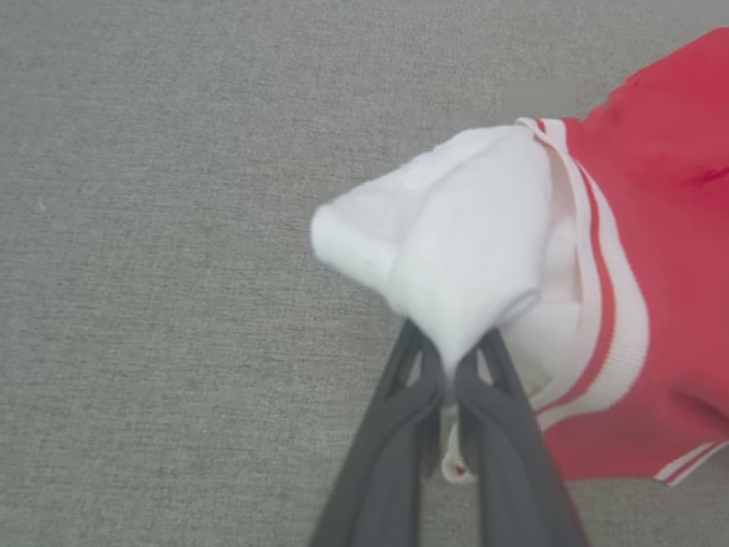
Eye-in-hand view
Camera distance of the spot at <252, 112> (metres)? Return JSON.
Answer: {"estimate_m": 0.273}
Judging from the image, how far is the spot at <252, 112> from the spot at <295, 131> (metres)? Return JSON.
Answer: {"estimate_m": 0.025}
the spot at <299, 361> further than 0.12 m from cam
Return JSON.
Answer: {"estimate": true}
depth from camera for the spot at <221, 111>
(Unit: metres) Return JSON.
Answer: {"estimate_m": 0.274}
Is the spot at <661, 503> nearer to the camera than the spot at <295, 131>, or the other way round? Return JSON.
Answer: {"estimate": "spot at <661, 503>"}
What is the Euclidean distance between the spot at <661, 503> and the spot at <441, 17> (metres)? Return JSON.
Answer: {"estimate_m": 0.285}
